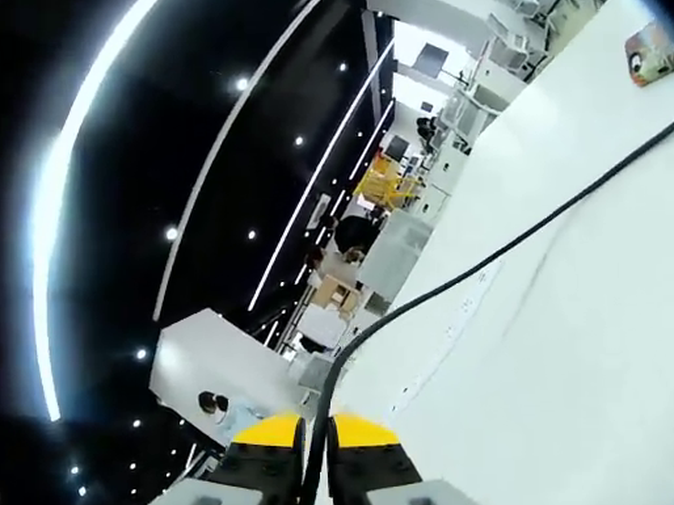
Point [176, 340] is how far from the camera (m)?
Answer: 2.61 m.
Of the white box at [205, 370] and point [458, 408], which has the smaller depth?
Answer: Point [458, 408].
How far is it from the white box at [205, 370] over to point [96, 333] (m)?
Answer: 1.37 m.
